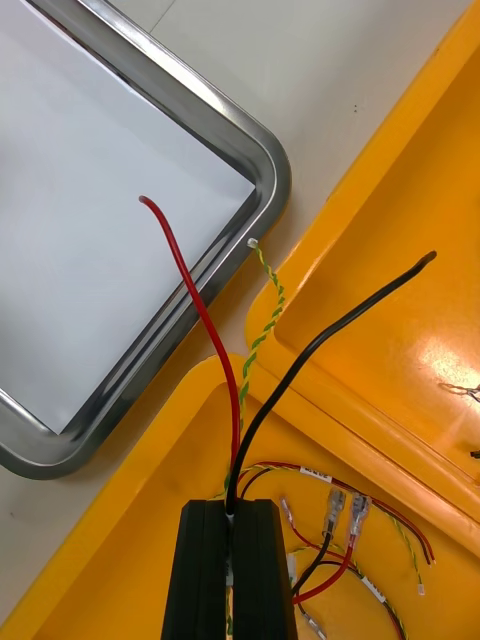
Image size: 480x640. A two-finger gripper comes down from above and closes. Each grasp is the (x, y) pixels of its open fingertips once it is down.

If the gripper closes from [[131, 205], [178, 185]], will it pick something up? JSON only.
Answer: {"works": false, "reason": "off_balance"}

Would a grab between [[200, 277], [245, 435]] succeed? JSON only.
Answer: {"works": true}

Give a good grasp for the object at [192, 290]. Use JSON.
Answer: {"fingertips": [[185, 322], [224, 306]]}

